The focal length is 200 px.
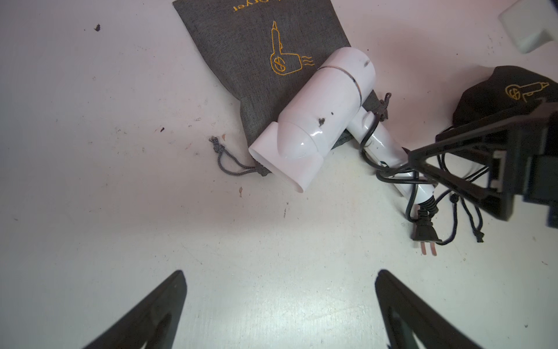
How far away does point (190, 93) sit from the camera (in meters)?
0.233

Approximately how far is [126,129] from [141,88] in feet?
0.157

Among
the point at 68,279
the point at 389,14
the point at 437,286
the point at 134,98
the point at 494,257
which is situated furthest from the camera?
the point at 389,14

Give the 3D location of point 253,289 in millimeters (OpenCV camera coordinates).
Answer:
(-28, 116, 205)

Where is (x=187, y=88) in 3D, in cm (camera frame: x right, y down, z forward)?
(-11.1, -9.3, 23.4)

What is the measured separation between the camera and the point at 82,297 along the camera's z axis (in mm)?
172

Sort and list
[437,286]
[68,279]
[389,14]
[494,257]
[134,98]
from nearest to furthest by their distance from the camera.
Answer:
[68,279] < [134,98] < [437,286] < [494,257] < [389,14]

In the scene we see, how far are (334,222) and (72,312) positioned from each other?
263 mm

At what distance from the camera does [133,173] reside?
0.201 meters

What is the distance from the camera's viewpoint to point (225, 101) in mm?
242

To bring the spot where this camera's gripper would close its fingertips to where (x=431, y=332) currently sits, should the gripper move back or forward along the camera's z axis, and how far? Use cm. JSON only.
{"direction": "back", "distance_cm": 3.3}

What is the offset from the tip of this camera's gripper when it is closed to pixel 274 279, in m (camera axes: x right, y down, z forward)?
(-0.006, 0.059, 0.116)

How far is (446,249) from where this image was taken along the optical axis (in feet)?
0.882

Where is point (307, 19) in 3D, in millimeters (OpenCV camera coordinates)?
(39, -205, 281)

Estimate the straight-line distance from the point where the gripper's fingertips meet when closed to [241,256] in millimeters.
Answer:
125

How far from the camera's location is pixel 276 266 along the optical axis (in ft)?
0.704

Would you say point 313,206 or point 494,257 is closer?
point 313,206

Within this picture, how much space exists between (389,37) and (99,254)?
18.68 inches

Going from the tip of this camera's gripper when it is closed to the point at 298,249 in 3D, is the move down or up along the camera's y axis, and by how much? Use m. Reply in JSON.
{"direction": "down", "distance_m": 0.034}

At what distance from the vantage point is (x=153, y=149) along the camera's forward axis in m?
0.210

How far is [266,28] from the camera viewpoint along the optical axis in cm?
24.5

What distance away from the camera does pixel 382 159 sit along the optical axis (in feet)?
0.778

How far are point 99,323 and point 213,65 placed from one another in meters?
0.260

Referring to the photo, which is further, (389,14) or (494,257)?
(389,14)

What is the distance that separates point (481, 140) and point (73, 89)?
0.387m

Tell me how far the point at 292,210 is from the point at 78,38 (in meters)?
0.299

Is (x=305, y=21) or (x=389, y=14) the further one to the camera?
(x=389, y=14)
